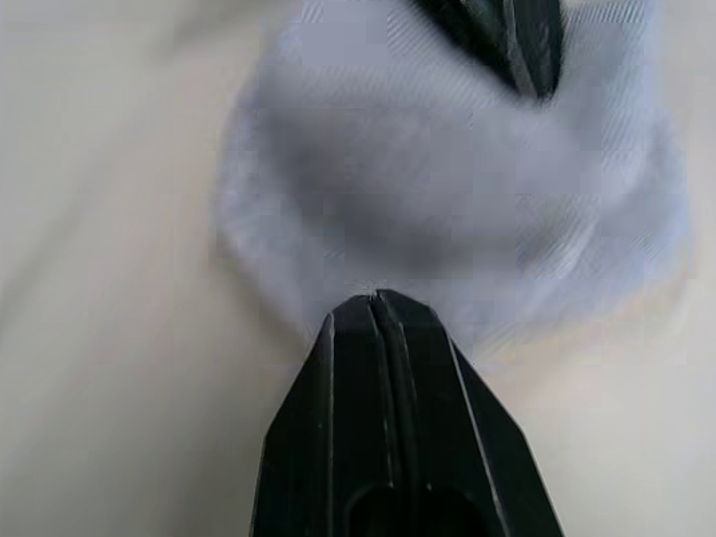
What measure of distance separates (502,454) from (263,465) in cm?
2.7

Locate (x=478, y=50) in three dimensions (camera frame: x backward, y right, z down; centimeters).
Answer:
(-11.3, 2.6, -4.8)

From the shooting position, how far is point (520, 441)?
0.208 ft

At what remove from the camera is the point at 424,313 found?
0.083m

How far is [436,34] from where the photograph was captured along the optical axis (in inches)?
4.53

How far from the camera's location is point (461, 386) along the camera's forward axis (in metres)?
0.067

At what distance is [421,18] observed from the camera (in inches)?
4.53

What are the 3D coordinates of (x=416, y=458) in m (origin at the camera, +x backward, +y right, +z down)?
(-0.058, 0.006, 0.021)

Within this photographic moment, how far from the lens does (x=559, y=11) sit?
0.112 meters

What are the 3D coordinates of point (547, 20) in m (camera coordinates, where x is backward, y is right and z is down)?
(-0.110, 0.041, -0.053)

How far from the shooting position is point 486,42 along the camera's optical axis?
110mm

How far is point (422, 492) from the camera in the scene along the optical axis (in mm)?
56

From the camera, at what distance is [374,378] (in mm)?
66
